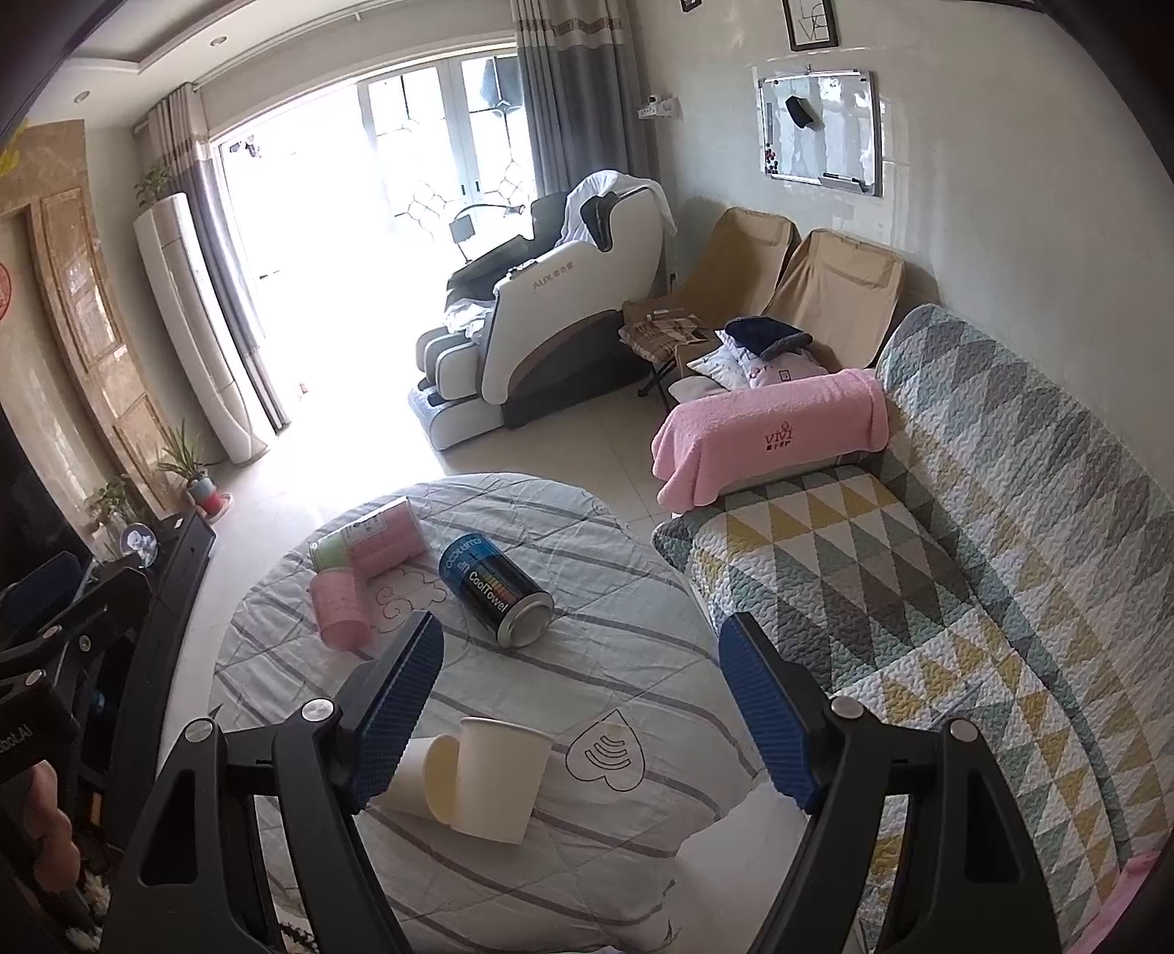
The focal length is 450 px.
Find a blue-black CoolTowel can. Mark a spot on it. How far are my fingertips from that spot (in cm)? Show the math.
Where the fingertips would meet: at (582, 627), depth: about 12.9 cm
Blue-black CoolTowel can: at (495, 588), depth: about 39.2 cm
Ahead = object depth - fingertip depth = 39.2 - 12.9 = 26.3 cm
Right of the fingertips: about -7.5 cm
Down from the fingertips: about 3.9 cm
Distance = sqrt(ahead^2 + right^2 + down^2) = sqrt(26.3^2 + (-7.5)^2 + 3.9^2) = 27.6 cm
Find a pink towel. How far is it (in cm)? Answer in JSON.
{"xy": [715, 442], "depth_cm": 90.5}
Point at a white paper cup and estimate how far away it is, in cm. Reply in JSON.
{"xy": [503, 756], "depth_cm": 27.7}
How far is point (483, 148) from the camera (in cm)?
208.4
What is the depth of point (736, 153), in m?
1.449
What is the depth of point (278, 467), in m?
2.133
